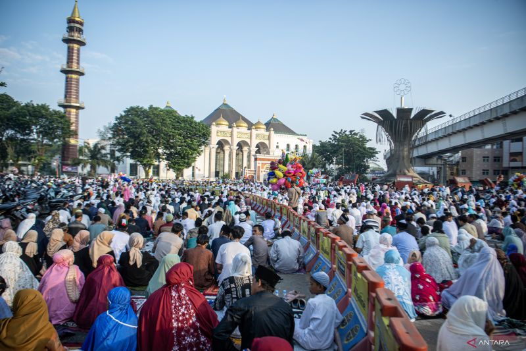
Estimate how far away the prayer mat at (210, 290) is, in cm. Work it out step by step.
Opposite edges: (203, 295), (218, 287)
Real span ≈ 30.3 cm
Span in the image = √((218 - 203)² + (295 - 287)²) = 17 px
Focal length ≈ 340 px
Depth = focal length × real span / span in the image = 340 × 30.3 / 17 = 606.0 cm
